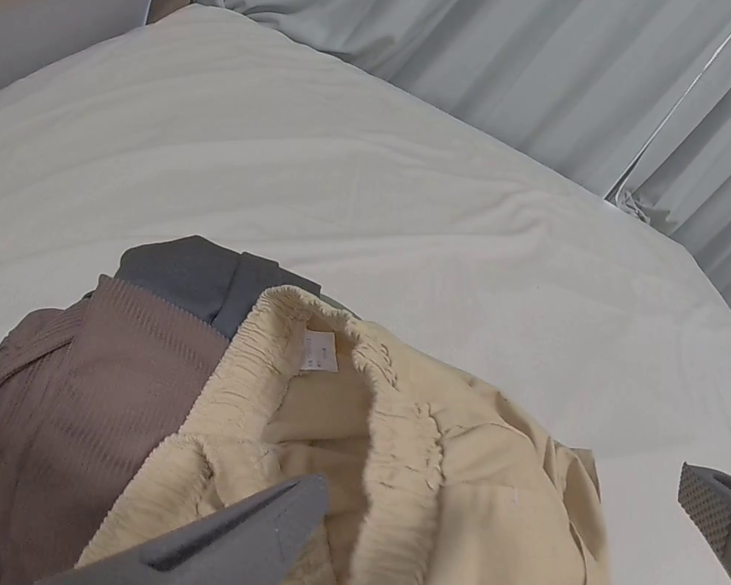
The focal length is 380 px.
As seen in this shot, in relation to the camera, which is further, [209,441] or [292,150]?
[292,150]

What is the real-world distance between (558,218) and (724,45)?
0.895 metres

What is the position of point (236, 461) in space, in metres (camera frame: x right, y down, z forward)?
(-0.060, 0.073, 0.166)

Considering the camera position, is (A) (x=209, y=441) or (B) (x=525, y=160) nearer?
(A) (x=209, y=441)

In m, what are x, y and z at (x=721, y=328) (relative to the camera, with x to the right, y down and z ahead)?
(0.989, 0.113, 0.761)

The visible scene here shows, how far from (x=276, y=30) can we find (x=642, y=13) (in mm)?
997

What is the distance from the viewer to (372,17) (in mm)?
852

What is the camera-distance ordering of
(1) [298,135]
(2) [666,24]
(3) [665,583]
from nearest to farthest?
(3) [665,583]
(1) [298,135]
(2) [666,24]

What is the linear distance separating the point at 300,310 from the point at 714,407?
2.256 ft

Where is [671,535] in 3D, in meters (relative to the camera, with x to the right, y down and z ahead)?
(0.293, 0.263, 0.265)

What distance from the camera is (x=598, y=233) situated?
2.678 ft

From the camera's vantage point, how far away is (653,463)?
0.330 m

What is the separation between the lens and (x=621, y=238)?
90.2cm

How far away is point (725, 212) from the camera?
112.2 centimetres

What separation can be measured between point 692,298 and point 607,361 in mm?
705

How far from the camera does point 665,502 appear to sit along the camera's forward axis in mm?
294

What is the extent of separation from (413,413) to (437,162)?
2.056ft

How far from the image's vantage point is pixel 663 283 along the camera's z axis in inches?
30.85

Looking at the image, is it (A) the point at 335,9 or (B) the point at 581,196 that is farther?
(B) the point at 581,196

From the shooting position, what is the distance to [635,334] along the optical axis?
0.525 meters

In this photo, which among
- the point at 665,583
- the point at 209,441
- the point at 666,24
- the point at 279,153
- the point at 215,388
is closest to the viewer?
the point at 209,441

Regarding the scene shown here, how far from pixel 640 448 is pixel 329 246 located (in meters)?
0.417

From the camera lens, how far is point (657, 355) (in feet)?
1.659
